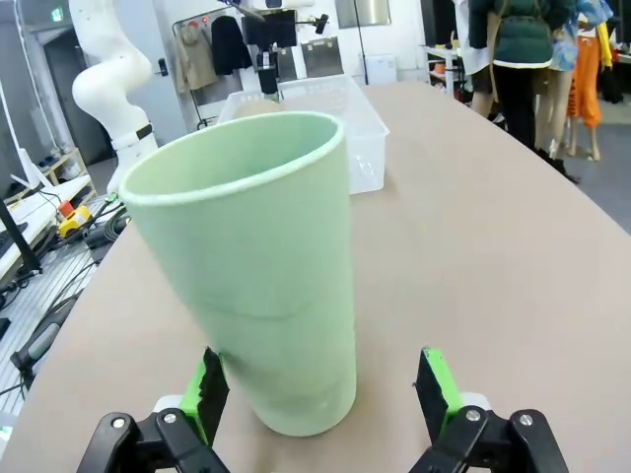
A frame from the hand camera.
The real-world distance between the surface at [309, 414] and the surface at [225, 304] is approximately 9.0 centimeters.
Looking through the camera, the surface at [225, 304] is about 11.0 centimeters away.
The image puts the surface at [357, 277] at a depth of 29.6 centimeters.
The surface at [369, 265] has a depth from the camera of 30.6 centimeters.
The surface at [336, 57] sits 360.1 centimeters from the camera.
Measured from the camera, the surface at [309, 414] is 16.7 centimeters away.
